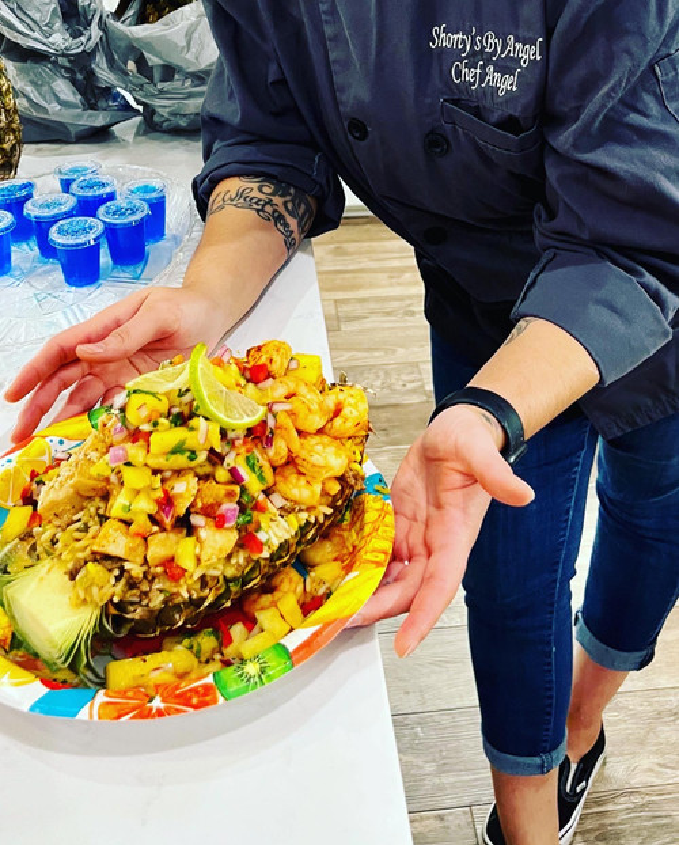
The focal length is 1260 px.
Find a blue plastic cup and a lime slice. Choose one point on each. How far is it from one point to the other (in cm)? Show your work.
Blue plastic cup: at (78, 249), depth ≈ 106.7 cm
Lime slice: at (220, 396), depth ≈ 74.0 cm
Difference in the image plane ≈ 20.0 cm
Depth difference = 106.7 − 74.0 = 32.7 cm
Straight-line distance = √(difference in the image plane² + depth difference²) = √(20.0² + 32.7²) = 38.3 cm
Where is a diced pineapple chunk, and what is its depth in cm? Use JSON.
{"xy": [150, 669], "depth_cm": 71.1}
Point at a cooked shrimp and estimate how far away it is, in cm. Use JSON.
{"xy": [300, 402], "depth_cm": 76.7}
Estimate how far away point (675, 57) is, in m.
0.769
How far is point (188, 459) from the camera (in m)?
0.734
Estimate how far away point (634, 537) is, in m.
1.087
